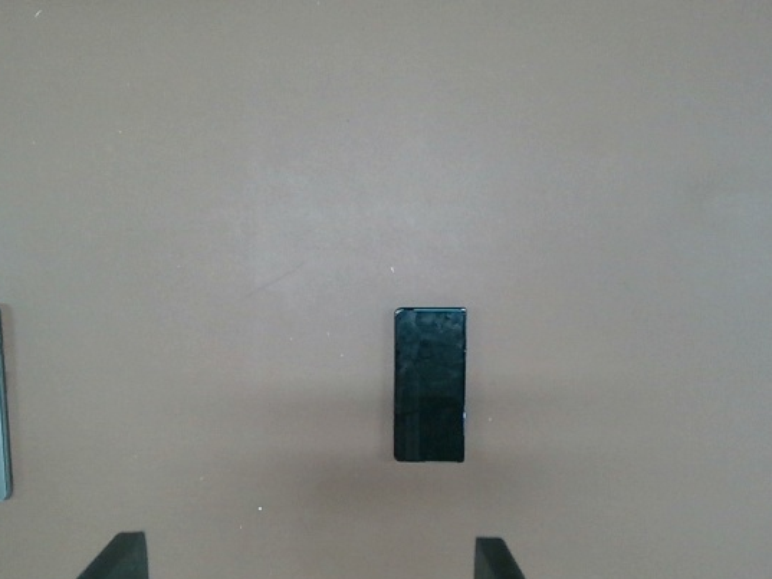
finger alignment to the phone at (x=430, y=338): 9.2 cm right and 2.3 cm up.
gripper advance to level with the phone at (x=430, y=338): 39.6 cm.
